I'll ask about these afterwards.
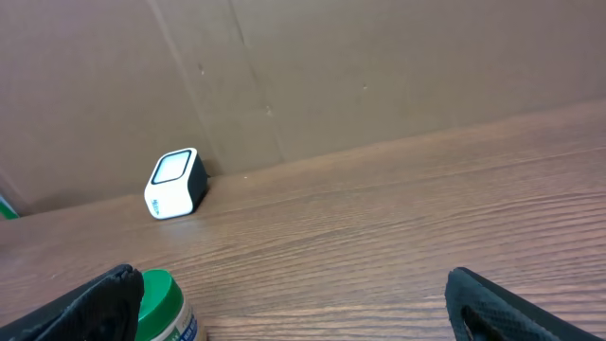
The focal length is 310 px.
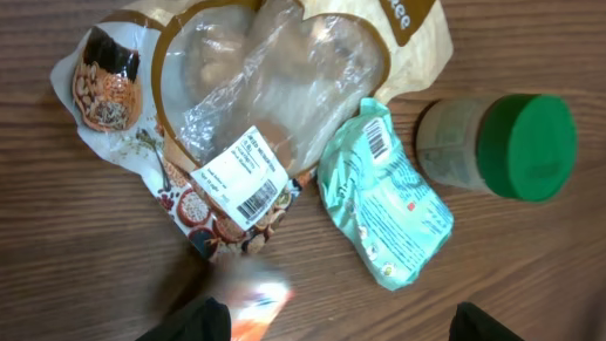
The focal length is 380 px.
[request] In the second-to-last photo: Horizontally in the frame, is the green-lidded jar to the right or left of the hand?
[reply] left
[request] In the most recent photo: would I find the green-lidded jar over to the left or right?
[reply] right
